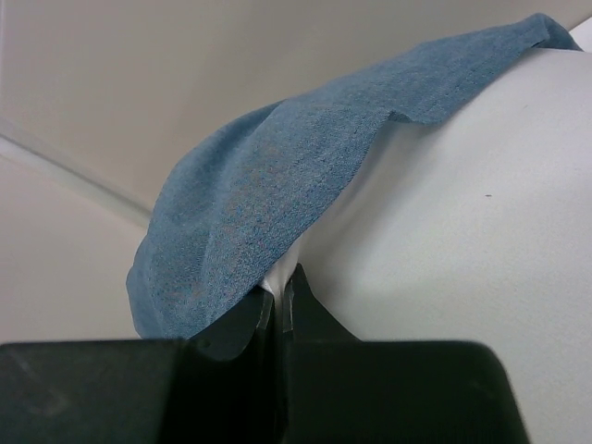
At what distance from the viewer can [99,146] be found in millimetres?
675

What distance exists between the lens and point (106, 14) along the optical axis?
17.91 inches

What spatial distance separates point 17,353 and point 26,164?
2.886 feet

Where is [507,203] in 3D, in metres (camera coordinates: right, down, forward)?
(0.087, -0.009, 0.150)

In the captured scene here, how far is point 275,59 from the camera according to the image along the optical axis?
471 mm

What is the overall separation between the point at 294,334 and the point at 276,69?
1.534 ft

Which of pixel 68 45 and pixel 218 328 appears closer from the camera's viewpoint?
pixel 218 328

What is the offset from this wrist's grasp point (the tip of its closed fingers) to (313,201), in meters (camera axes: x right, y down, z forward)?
(0.010, -0.027, -0.024)

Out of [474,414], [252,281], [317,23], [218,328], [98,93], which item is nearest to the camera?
[474,414]

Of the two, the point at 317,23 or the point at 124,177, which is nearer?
the point at 317,23

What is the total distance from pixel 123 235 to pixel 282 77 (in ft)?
1.747

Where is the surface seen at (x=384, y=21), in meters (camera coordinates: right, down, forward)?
(0.098, -0.230, 0.410)

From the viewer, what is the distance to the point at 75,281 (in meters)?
0.716

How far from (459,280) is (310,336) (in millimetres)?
91

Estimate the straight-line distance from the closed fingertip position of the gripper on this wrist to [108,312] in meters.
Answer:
0.713

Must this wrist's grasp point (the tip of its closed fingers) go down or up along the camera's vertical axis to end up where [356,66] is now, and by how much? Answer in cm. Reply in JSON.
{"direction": "up", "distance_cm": 22.0}

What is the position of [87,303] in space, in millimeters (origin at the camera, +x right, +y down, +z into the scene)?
(-415, 156, 715)

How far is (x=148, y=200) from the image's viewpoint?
80.4 cm

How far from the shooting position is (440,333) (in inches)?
5.48

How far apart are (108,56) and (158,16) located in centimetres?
11.5

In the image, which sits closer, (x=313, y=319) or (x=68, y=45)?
(x=313, y=319)

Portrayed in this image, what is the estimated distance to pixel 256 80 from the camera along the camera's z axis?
19.79 inches

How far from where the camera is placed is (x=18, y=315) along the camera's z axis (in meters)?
0.641

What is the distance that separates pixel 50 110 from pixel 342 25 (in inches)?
20.18

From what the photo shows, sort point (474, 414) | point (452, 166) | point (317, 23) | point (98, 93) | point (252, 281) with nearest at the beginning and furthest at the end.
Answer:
point (474, 414) → point (252, 281) → point (452, 166) → point (317, 23) → point (98, 93)

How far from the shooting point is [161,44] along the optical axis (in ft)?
1.574

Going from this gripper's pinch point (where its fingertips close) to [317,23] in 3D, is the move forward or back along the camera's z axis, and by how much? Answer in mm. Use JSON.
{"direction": "forward", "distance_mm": 275}
